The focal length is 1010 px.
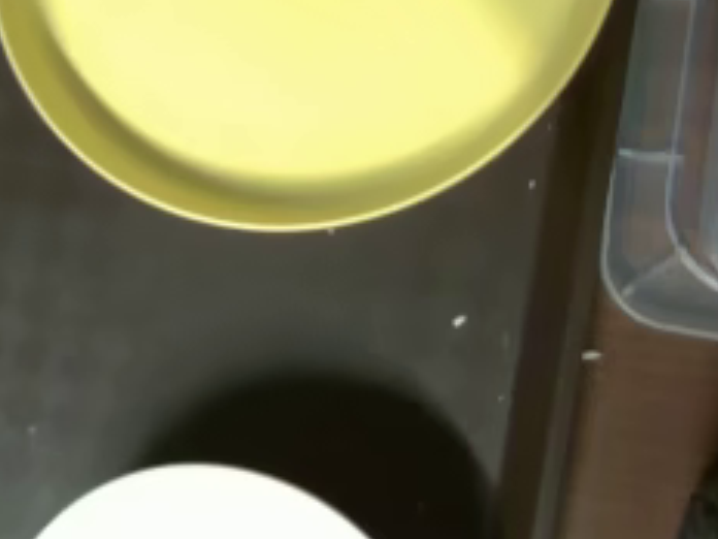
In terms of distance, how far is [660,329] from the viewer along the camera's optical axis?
0.953 feet

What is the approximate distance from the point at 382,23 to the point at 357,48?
0.010 m

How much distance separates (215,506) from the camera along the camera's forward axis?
0.277 m

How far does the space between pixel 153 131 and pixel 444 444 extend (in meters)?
0.126

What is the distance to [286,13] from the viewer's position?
30.2 centimetres

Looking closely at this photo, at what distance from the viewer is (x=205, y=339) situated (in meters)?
0.303

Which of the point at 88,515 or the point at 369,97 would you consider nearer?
the point at 88,515

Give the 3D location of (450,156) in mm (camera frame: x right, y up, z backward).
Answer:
(24, 32, -292)

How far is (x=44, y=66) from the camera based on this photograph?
0.301 metres

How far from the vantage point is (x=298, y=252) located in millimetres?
300

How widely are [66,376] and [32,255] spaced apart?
4.0cm

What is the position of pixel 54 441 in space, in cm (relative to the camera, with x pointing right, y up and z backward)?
(-9.6, -5.4, -30.7)

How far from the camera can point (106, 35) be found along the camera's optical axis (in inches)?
12.08

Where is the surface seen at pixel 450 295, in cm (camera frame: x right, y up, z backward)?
(2.4, -0.7, -29.6)

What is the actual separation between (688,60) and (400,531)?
0.499ft

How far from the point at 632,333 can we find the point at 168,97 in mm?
149

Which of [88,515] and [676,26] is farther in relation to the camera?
[676,26]

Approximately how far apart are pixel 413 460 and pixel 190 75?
131 millimetres

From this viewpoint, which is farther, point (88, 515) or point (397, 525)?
point (397, 525)

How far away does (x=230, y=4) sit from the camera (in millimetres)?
303

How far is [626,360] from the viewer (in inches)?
11.50
